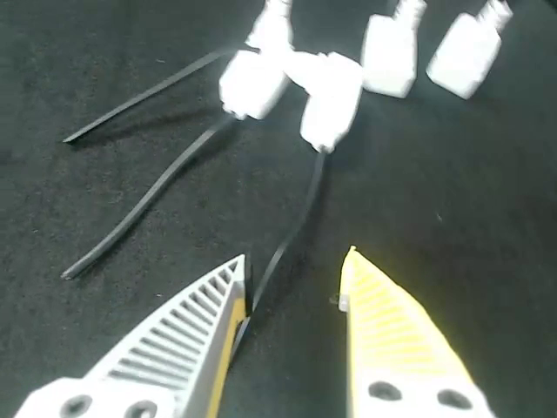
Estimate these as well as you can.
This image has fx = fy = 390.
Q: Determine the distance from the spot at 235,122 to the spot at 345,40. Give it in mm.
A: approx 103 mm
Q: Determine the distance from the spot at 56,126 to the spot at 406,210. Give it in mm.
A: approx 208 mm
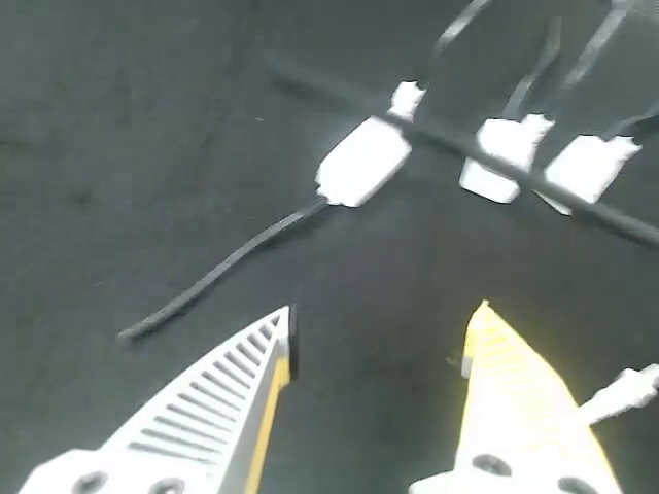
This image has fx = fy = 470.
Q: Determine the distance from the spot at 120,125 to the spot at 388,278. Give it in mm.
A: approx 174 mm
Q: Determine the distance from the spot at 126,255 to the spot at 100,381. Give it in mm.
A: approx 62 mm
